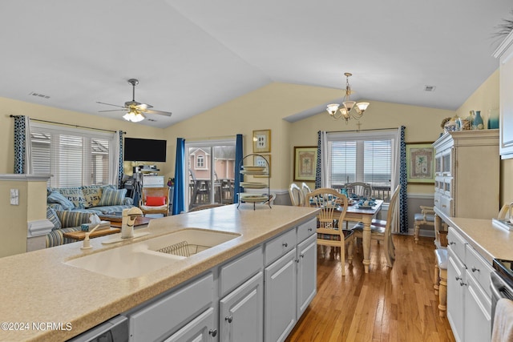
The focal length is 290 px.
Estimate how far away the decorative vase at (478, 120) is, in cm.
321.0
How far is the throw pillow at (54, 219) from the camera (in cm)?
397.3
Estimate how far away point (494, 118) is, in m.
3.092
